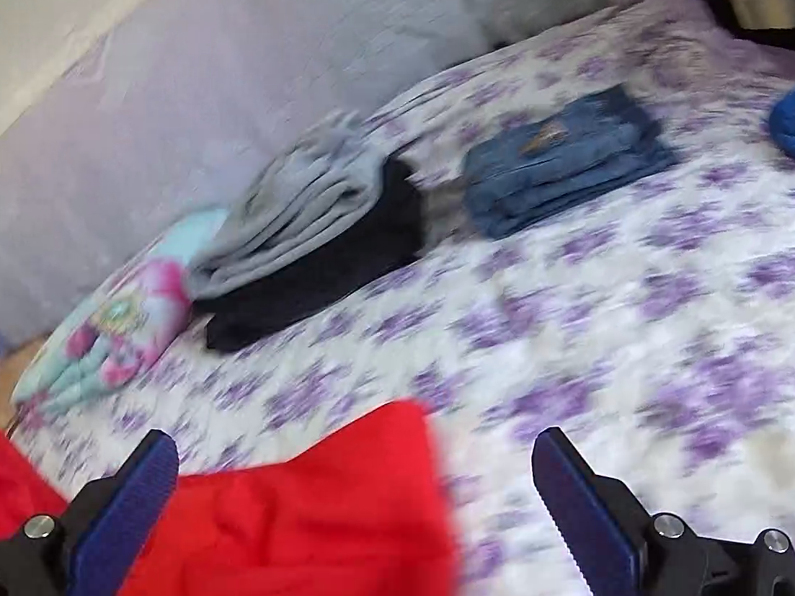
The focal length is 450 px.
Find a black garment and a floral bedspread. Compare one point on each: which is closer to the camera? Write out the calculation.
Black garment: at (383, 241), depth ≈ 44.8 cm
Floral bedspread: at (724, 326), depth ≈ 16.7 cm
Comparison: 16.7 < 44.8
Closer: floral bedspread
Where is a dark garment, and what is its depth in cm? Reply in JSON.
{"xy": [524, 176], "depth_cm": 38.3}
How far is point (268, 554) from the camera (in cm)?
19.1
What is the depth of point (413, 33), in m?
0.645
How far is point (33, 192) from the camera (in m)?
0.847
